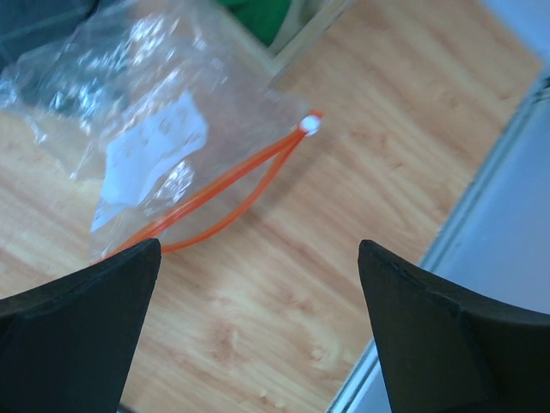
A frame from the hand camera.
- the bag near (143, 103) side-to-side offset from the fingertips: 9.3 centimetres left
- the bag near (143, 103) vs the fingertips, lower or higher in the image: higher
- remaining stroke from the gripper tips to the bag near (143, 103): 14.3 centimetres
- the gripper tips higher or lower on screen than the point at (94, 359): higher
